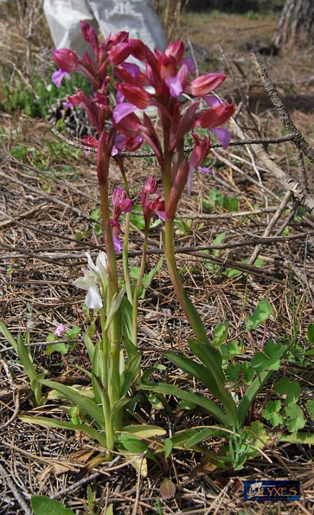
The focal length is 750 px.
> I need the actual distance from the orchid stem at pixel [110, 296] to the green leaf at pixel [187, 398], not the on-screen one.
8.6 cm.
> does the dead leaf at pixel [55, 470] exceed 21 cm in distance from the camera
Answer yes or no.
Yes.
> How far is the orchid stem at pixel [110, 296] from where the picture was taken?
50.8 cm.
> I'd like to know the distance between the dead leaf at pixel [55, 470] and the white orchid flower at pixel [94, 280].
13.4 cm.
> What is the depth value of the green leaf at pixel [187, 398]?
50.8 cm.
